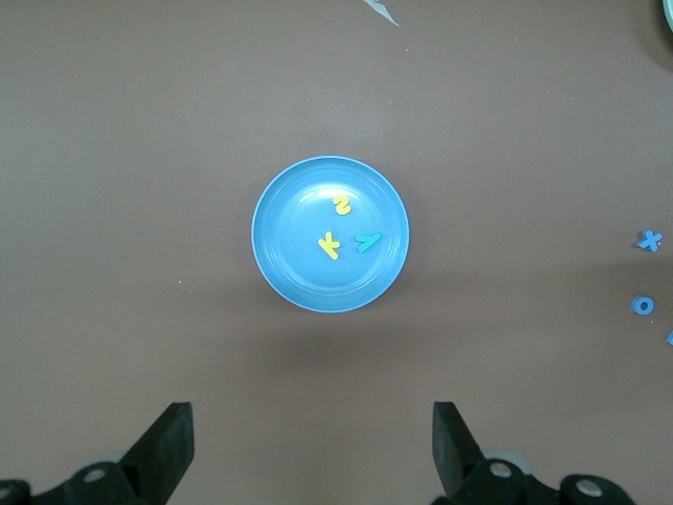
Q: In terms of distance to the camera, which is greater: pixel (367,451) or pixel (495,39)? Answer in a sentence.
A: In terms of distance to the camera, between pixel (367,451) and pixel (495,39) the larger belongs to pixel (367,451).
Q: In three-dimensional space, how far apart are the blue plate located at (289,258) and pixel (367,451) in inches? Answer in a sentence.
A: The vector from the blue plate located at (289,258) to pixel (367,451) has a length of 11.8 inches.
Q: What is the depth value of the blue plate located at (289,258) in inches? Answer in a sentence.
A: Looking through the camera, the blue plate located at (289,258) is about 20.9 inches away.
Q: Pixel (638,19) is how far from the camera in inches? Answer in a sentence.
A: Measured from the camera, pixel (638,19) is 19.6 inches away.
Q: Distance from camera to pixel (162,335): does it exceed 31 inches? True or false?
A: false
Q: Between pixel (531,366) and pixel (495,39), how far is it in inches? Answer in a sentence.
A: In the real scene, pixel (495,39) and pixel (531,366) are separated by 17.0 inches, point to point.
Q: I want to know how far pixel (531,366) is from the camera. Give it in inches. Answer in a sentence.
A: The estimated depth of pixel (531,366) from the camera is 22.2 inches.
Q: How far from the camera would you say pixel (493,410) is in inches? Answer in a sentence.
A: From the lens, pixel (493,410) is about 22.5 inches away.
